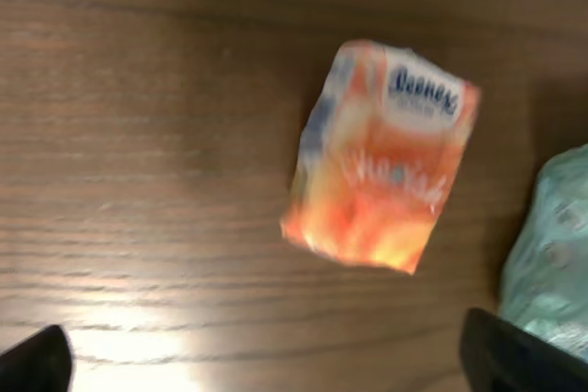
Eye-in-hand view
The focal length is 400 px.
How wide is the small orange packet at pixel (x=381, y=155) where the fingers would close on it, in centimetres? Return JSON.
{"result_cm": 5.6}
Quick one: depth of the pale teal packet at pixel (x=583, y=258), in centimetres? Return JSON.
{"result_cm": 15.3}
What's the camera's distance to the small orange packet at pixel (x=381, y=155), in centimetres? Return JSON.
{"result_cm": 13.7}
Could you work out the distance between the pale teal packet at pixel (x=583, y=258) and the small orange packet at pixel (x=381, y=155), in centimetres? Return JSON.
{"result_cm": 9.4}
